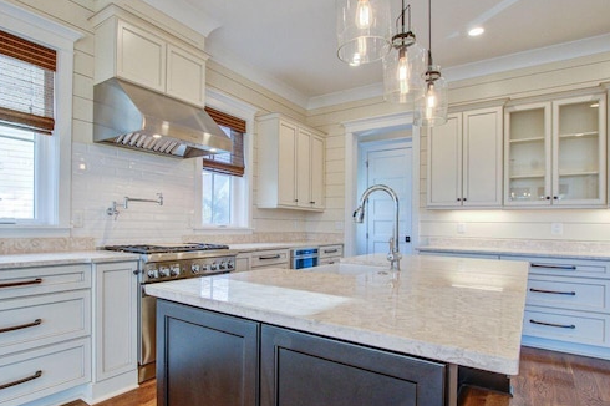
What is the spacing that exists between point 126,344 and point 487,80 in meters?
4.39

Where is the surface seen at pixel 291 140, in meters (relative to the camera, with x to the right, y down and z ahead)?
(-0.18, -0.75, 4.72)

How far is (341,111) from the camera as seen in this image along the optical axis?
210 inches

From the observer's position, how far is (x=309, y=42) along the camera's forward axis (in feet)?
12.9

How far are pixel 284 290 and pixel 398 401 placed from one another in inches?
22.9

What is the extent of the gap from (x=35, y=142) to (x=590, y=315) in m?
4.63

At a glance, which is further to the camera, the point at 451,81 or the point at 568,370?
the point at 451,81

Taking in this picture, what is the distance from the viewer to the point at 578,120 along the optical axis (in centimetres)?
403

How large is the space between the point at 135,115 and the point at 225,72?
5.88 ft

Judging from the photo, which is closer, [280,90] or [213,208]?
[213,208]

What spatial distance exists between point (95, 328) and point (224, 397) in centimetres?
155

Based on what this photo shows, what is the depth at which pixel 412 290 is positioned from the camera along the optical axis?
144 centimetres

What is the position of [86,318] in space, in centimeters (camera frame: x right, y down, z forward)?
(-134, 70, 222)

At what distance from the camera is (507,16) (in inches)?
140

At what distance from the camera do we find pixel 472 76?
456 cm

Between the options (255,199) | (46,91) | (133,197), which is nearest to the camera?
(46,91)

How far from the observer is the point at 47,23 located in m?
2.55

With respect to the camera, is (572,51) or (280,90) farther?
(280,90)

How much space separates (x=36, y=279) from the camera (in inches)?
78.5

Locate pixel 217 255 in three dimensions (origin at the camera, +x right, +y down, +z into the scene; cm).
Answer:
(-71, 42, 301)

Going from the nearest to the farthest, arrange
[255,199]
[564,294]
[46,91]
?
1. [46,91]
2. [564,294]
3. [255,199]

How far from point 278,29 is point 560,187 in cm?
309

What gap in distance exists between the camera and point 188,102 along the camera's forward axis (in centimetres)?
324
